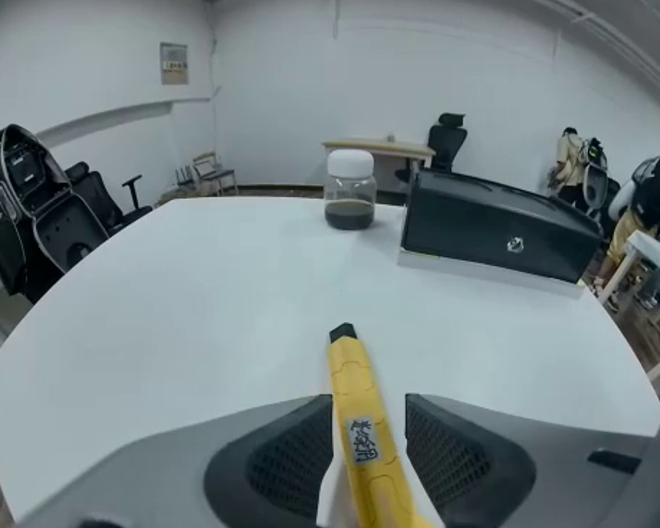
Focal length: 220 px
Prompt: How far away from the viewer does the flat black box sit? [centimeters]
Response: 20.2

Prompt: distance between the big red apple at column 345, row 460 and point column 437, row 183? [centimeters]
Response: not in frame

Prompt: What's the z-distance of point column 302, row 233 from the camera? [centimeters]
Response: 32.9

